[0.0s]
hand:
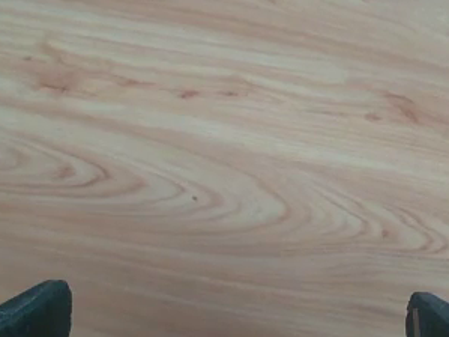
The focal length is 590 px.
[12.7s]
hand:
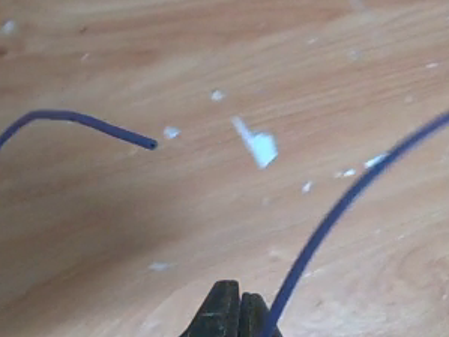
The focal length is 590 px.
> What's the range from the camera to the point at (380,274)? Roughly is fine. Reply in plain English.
The z-distance from the camera to the point at (380,274) is 0.20 metres.
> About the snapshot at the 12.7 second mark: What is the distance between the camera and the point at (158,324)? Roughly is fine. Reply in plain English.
From where the picture was taken, the point at (158,324) is about 0.18 metres away.
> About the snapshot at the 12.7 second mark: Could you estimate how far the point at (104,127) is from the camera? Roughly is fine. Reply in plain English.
Judging by eye, the point at (104,127) is 0.17 metres from the camera.
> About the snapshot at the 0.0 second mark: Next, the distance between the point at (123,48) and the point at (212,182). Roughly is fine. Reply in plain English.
The segment joining the point at (123,48) and the point at (212,182) has a length of 0.11 metres.
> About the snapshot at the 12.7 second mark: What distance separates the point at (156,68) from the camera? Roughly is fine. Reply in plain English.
From the lens, the point at (156,68) is about 0.17 metres away.
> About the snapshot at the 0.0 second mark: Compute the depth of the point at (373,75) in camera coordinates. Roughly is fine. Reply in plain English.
In camera coordinates, the point at (373,75) has a depth of 0.33 metres.
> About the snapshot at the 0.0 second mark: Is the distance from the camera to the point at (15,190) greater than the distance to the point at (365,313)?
Yes
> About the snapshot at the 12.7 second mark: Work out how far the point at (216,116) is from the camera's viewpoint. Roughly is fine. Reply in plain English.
The depth at the point at (216,116) is 0.18 metres.
